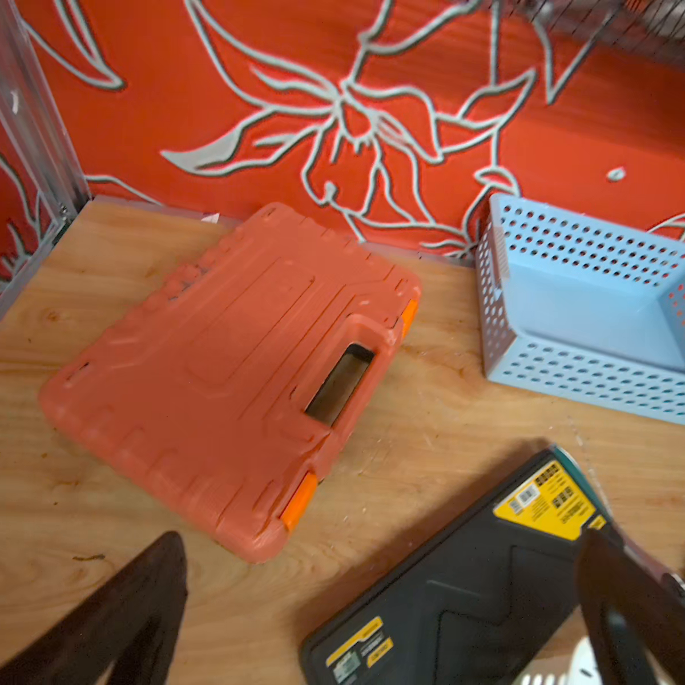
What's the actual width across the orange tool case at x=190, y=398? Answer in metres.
About 0.186 metres.
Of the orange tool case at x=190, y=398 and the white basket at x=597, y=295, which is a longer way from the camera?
That would be the white basket.
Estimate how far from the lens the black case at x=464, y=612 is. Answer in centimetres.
Looks like 25.6 centimetres.
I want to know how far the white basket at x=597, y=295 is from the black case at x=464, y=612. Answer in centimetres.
Around 40.5 centimetres.
